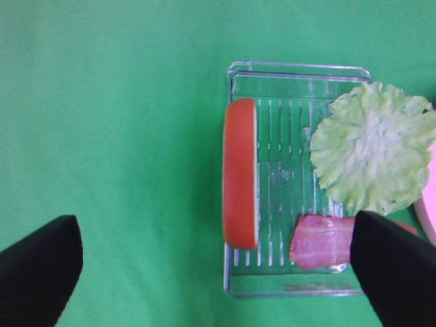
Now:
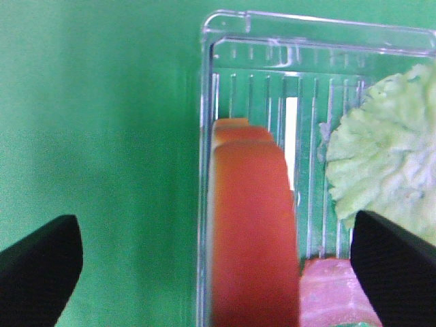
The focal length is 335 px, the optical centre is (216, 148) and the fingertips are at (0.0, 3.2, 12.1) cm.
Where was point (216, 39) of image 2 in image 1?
[234, 74]
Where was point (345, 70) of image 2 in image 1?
[318, 96]
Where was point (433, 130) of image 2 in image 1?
[367, 122]
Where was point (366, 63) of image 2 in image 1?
[328, 90]
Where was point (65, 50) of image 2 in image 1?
[157, 88]
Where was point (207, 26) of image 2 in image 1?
[229, 68]
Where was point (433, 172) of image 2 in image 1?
[370, 147]
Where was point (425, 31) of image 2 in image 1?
[356, 68]
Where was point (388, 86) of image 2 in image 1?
[341, 102]
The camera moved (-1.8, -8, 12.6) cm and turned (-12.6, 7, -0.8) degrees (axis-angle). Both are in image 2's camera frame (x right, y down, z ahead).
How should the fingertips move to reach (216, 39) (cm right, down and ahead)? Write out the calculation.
Match in image 1: (234, 74)
Lens distortion: small
Without the rotation = (234, 74) rotated by (12.6, -7, 0.8) degrees = (194, -9)
Shift in y = -9 − 39 = -48 px
Pixels from centre = -9 − 148 = -157 px
Depth = (focal length × move down − pixels from centre × move ahead) / shift = (335 × (-8) − (-157) × 12.6) / (-48) = (-2680 − (-1978.2)) / (-48) = -701.8 / (-48) = 14.6 cm
Right of the camera = (x − centre x) × depth / focal length = (216 − 216) × 14.6 / 335 = 0.0 cm
Down from the camera = (y − centre y) × depth / focal length = (39 − 148) × 14.6 / 335 = -4.8 cm
From the fingertips = (right, down, depth) − fingertips = (0.0, -4.8, 14.6) − (0.0, 3.2, 12.1) = (0.0, -8.0, 2.5) cm
Is that point where the fingertips would close? no
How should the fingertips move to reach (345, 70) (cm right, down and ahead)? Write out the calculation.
Match in image 1: (318, 96)
Lens distortion: small
Without the rotation = (318, 96) rotated by (12.6, -7, 0.8) degrees = (280, 21)
Shift in x = 280 − 345 = -65 px
Pixels from centre = 280 − 216 = 64 px
Depth = (focal length × move right − pixels from centre × move ahead) / shift = (335 × (-1.8) − 64 × 12.6) / (-65) = (-603 − 806.4) / (-65) = -1409.4 / (-65) = 21.7 cm
Right of the camera = (x − centre x) × depth / focal length = (345 − 216) × 21.7 / 335 = 8.4 cm
Down from the camera = (y − centre y) × depth / focal length = (70 − 148) × 21.7 / 335 = -5.1 cm
From the fingertips = (right, down, depth) − fingertips = (8.4, -5.1, 21.7) − (0.0, 3.2, 12.1) = (8.4, -8.3, 9.6) cm
Is that point where the fingertips would close? no
